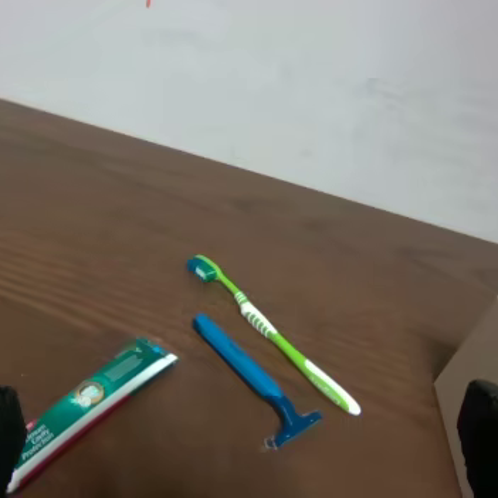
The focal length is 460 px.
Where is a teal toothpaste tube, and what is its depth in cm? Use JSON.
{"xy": [144, 361], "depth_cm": 29.6}
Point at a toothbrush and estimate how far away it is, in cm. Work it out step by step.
Pixel: (200, 264)
Opposite edges: (193, 258), (359, 412)
Size in pixels = √((359 - 193)² + (412 - 258)²) = 226 px
Physical size ≈ 18.2 cm
Distance from the camera = focal length × physical size / size in pixels = 460 × 18.2 / 226 = 37.0 cm
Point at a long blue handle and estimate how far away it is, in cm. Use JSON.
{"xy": [260, 382], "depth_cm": 30.0}
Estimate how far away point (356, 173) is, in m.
0.599
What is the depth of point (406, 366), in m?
0.371
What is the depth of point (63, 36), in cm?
56.5
